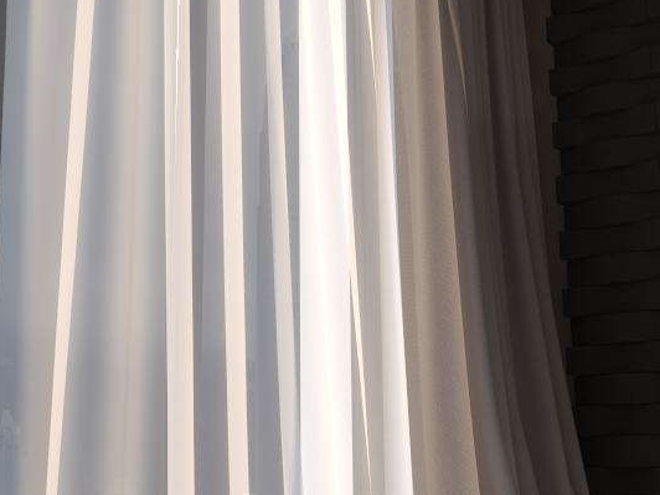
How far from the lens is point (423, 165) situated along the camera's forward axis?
320 centimetres

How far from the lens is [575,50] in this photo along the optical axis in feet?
12.6

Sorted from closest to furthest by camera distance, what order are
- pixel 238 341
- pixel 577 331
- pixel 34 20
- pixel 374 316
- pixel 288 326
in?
1. pixel 34 20
2. pixel 238 341
3. pixel 288 326
4. pixel 374 316
5. pixel 577 331

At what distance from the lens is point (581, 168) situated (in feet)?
12.4

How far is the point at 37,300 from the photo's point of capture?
6.21 ft

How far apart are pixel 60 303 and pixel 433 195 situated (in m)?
1.50

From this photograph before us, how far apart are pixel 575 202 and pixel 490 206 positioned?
43 centimetres

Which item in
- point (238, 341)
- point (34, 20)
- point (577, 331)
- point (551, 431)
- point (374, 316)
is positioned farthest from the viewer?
point (577, 331)

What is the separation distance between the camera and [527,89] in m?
3.93

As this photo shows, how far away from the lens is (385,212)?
300 centimetres

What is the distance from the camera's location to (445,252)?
3.16 meters

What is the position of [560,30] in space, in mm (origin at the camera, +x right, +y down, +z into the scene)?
(836, -788, 3868)

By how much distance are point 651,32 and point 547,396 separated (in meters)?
1.30

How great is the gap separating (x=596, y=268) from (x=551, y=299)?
0.61 feet

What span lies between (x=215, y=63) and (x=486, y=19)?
1.67m

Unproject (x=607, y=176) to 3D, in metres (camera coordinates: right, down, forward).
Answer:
(0.96, -0.24, 3.72)

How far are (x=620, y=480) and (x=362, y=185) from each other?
1419 mm

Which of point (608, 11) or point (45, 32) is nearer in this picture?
point (45, 32)

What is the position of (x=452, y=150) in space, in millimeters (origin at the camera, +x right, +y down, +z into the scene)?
(370, -292, 3278)

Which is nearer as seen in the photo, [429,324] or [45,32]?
[45,32]

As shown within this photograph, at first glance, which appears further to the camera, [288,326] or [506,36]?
[506,36]

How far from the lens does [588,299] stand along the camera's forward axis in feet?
12.1

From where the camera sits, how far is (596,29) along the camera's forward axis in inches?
150
